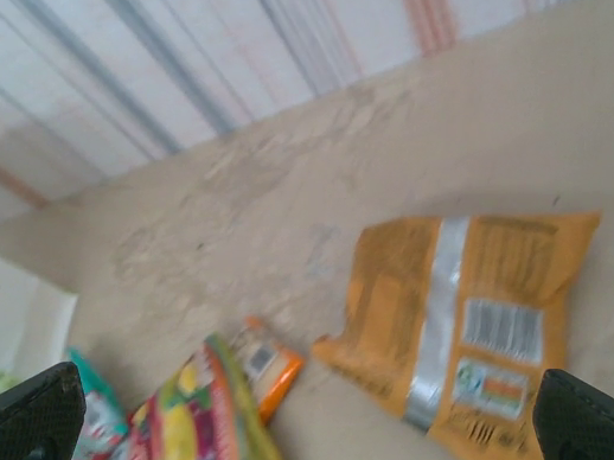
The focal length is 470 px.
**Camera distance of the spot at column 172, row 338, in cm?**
The depth at the spot at column 172, row 338 is 44.3 centimetres.

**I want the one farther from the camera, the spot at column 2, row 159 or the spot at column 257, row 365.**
Between the spot at column 2, row 159 and the spot at column 257, row 365, the greater distance from the camera belongs to the spot at column 2, row 159.

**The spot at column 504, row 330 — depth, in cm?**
The distance between the camera and the spot at column 504, row 330 comes out to 26.2 centimetres.

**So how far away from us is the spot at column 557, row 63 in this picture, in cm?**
Looking through the camera, the spot at column 557, row 63 is about 40.5 centimetres away.

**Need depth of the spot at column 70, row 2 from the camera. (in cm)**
In camera coordinates, the spot at column 70, row 2 has a depth of 45.9 centimetres.

